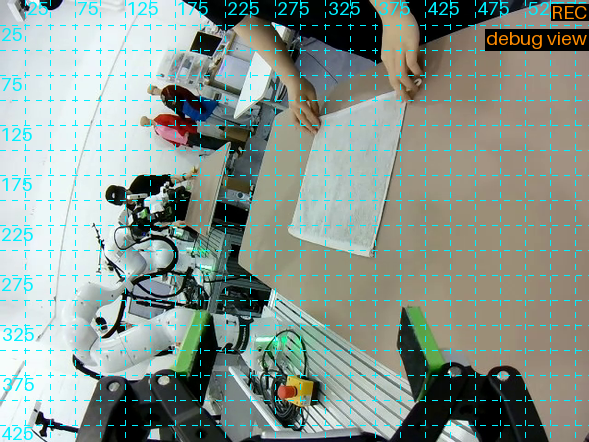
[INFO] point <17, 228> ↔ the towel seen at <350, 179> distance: 499.9 centimetres
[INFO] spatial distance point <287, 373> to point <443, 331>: 70.8 centimetres
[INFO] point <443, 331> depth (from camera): 41.3 centimetres
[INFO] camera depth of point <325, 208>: 77.2 centimetres
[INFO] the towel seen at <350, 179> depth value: 70.5 centimetres
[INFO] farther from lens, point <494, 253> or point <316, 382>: point <316, 382>
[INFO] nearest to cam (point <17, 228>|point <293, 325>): point <293, 325>
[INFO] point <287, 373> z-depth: 99.7 centimetres
